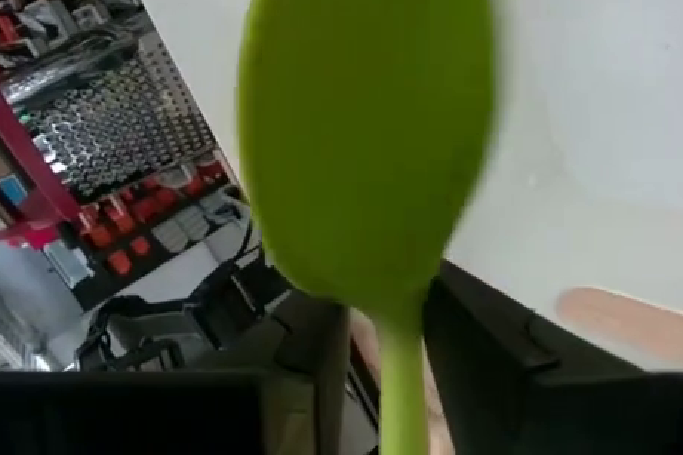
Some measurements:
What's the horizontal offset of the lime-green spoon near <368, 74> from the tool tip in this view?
left 0.5 centimetres
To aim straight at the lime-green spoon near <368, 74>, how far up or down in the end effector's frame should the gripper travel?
up 4.6 centimetres
